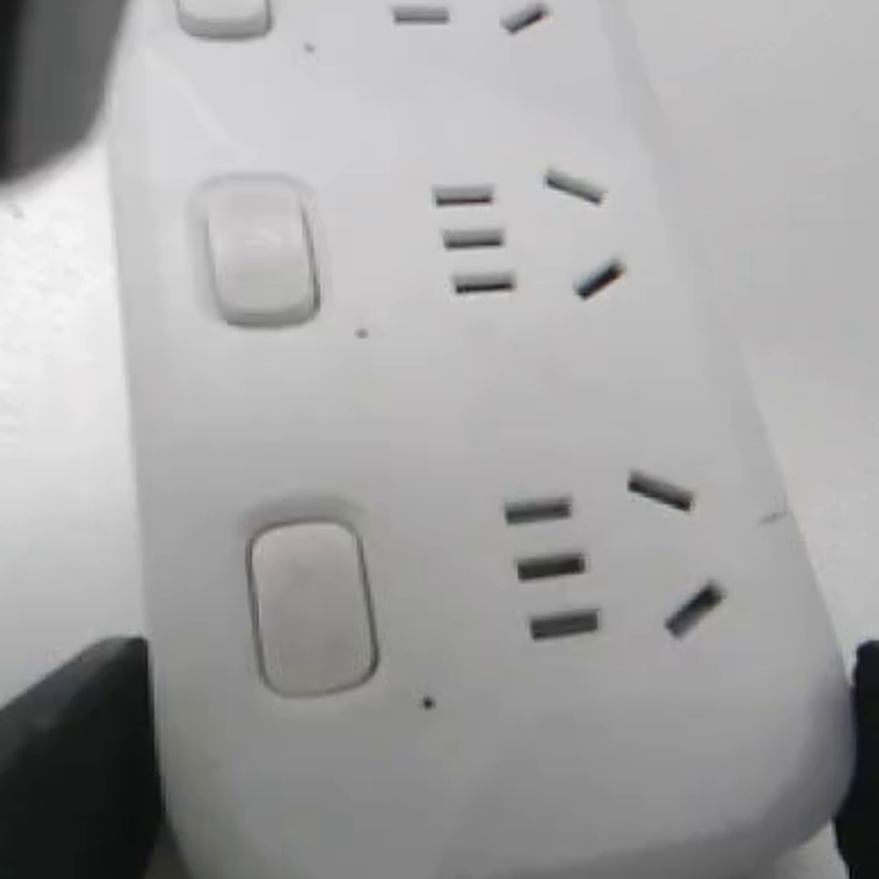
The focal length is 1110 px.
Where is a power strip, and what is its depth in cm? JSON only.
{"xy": [480, 430], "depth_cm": 12.1}
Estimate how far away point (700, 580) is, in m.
0.118
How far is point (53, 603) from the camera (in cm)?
13.8
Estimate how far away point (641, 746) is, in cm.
10.9
